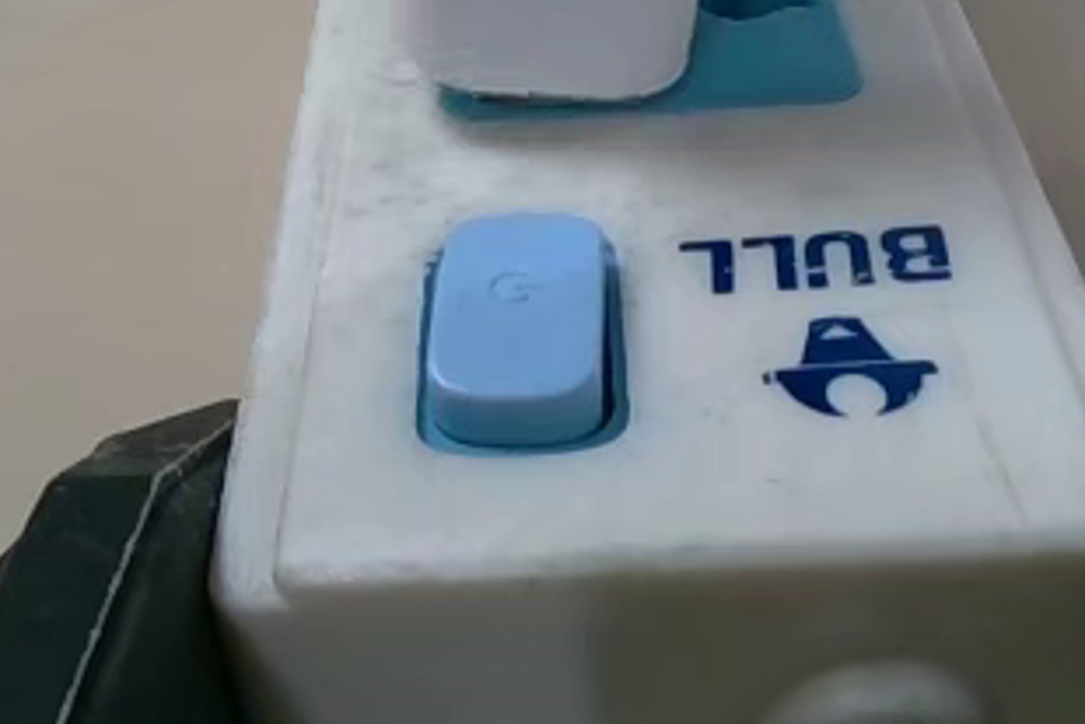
Sorting detections by x ascending, would the power strip come after or before an object sitting exactly at the image centre?
a: after
b: before
Answer:
a
Which way should the camera pan to push the power strip out of the frame as quickly as possible: right or left?
a: left
b: right
Answer:
a
If a banner gradually covered the image from the bottom up, which of the blue switch or the power strip would be hidden first?
a: the blue switch
b: the power strip
Answer:
b
